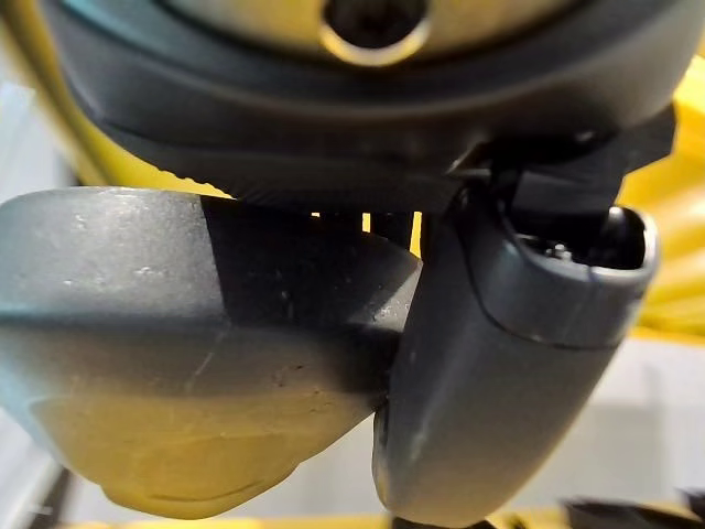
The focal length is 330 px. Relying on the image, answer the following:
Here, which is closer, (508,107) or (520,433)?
(508,107)

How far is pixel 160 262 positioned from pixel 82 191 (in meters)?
0.03

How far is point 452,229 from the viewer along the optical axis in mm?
65

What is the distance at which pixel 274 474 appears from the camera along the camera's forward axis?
0.356ft

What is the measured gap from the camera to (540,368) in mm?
63

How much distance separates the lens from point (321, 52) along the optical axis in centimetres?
4.6

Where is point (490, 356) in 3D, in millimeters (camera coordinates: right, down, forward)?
(23, 15, 63)

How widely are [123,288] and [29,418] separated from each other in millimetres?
50

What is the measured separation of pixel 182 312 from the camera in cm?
7.2

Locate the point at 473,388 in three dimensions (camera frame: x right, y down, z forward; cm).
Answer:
(2.1, 2.2, 6.8)

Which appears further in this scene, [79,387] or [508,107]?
[79,387]

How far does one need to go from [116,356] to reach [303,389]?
42mm

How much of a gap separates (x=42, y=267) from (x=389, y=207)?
76 millimetres

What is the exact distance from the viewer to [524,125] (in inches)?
2.06

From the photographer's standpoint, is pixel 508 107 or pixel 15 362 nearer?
pixel 508 107

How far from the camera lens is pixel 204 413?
86 millimetres

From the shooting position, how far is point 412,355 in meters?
0.08

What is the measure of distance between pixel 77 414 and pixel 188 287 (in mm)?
48

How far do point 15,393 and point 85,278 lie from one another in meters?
0.04

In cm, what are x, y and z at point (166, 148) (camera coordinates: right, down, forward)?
(-3.6, -2.3, 6.1)

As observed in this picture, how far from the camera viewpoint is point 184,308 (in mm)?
72
